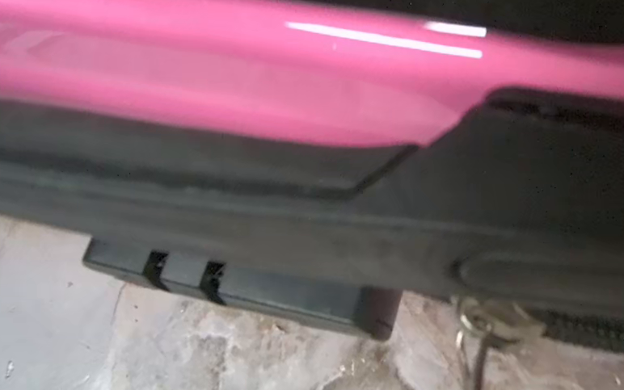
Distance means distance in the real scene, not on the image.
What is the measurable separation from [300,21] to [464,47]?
18 mm

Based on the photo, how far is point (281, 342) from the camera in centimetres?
22.4

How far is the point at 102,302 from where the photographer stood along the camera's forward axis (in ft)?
0.842

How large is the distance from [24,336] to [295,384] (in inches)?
4.55

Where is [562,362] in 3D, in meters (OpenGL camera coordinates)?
(0.089, -0.056, -0.186)

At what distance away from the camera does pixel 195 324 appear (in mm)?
239

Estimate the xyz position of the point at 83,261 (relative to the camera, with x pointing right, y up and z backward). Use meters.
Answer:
(-0.083, -0.022, -0.245)

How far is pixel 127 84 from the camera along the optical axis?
0.078 metres

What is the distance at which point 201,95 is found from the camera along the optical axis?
0.074m

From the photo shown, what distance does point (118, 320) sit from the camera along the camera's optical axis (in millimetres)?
251

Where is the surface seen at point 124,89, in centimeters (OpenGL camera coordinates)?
(-2.4, 1.4, -8.0)

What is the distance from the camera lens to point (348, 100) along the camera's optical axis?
0.213 feet

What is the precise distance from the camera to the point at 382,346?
21.0 centimetres

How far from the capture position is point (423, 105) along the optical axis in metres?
0.062
